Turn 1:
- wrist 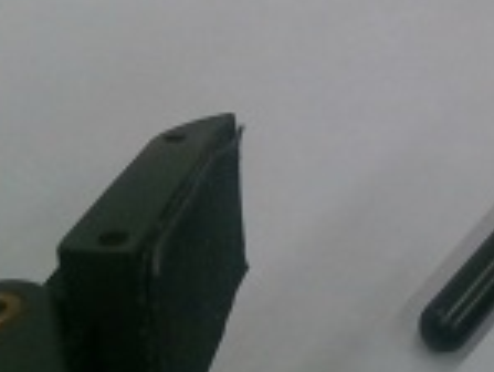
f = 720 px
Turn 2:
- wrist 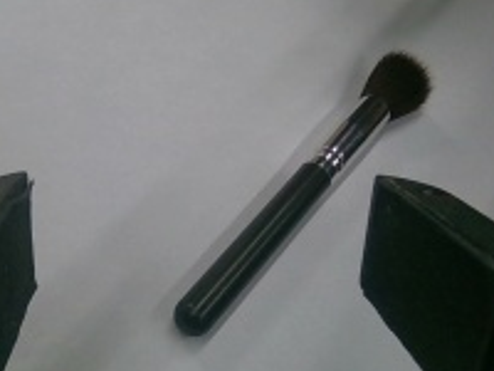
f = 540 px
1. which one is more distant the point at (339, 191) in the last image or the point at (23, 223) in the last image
point at (339, 191) in the last image
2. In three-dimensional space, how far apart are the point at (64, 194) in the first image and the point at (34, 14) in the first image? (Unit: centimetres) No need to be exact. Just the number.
6
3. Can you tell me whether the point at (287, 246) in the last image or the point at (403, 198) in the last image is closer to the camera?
point at (403, 198) in the last image
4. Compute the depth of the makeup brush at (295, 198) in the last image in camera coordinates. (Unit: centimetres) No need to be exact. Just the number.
18
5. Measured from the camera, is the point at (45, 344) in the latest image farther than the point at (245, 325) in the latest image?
nope
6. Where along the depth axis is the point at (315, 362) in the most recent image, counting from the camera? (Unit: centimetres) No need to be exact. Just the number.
16
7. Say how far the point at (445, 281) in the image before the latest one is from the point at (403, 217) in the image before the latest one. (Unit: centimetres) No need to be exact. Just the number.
2
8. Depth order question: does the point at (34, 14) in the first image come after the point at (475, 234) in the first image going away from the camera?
yep
